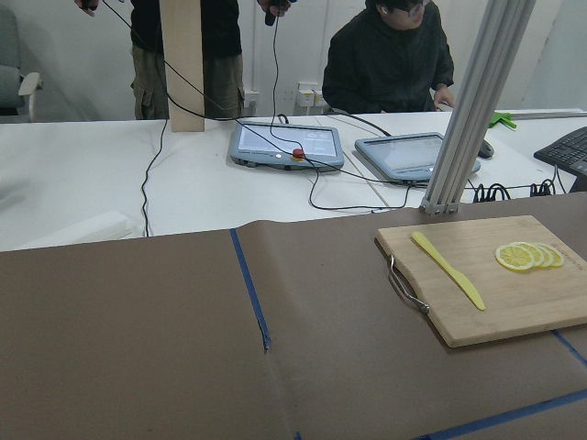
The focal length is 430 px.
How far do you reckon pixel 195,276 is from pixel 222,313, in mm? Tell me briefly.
The Euclidean distance from pixel 195,276 to pixel 222,313 measures 80 mm.
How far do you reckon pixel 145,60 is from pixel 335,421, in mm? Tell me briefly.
The Euclidean distance from pixel 145,60 to pixel 335,421 measures 1364 mm.
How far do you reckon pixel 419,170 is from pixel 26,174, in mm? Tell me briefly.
The Euclidean distance from pixel 419,170 to pixel 26,174 measures 949 mm.
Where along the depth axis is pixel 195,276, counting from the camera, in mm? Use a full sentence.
The distance from the camera to pixel 195,276 comes out to 618 mm.
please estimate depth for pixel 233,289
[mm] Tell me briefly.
The picture puts pixel 233,289 at a depth of 606 mm.
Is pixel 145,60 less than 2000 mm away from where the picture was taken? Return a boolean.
True
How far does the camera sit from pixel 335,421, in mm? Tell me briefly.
The camera sees pixel 335,421 at a depth of 463 mm.
